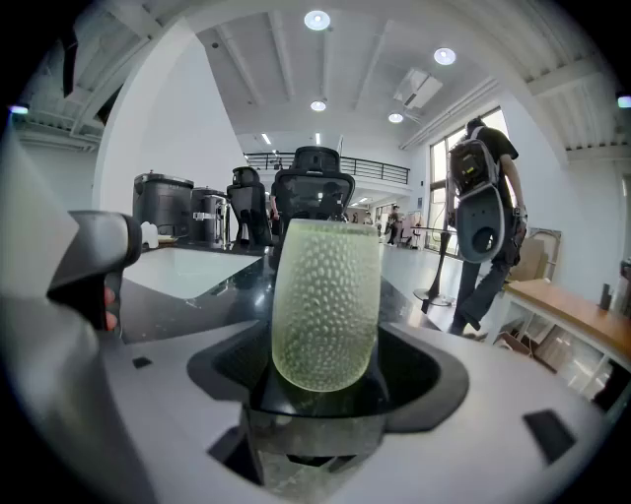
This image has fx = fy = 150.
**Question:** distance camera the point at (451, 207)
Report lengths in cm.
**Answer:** Approximately 99.4 cm.

